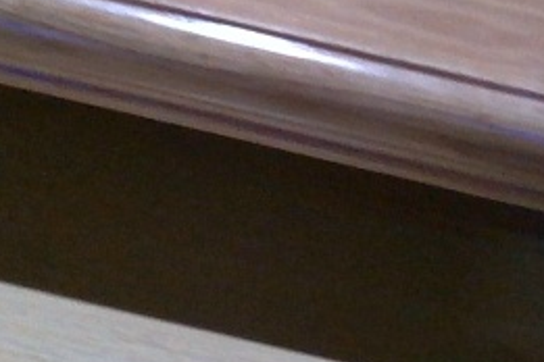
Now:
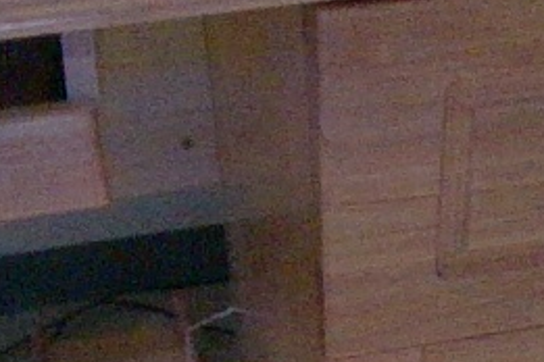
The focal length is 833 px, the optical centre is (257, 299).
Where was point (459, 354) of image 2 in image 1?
out of view
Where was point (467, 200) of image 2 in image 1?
out of view
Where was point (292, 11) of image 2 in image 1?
out of view
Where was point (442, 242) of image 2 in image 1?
out of view
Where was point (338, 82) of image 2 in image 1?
out of view
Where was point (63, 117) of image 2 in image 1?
out of view
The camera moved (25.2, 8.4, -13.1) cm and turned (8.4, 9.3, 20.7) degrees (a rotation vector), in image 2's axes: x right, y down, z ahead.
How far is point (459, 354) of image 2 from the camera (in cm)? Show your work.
In image 1: out of view, so can't triangulate
Depth by eye ~ 48.3 cm
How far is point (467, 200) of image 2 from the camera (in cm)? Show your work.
In image 1: out of view, so can't triangulate
Depth by eye ~ 42.7 cm
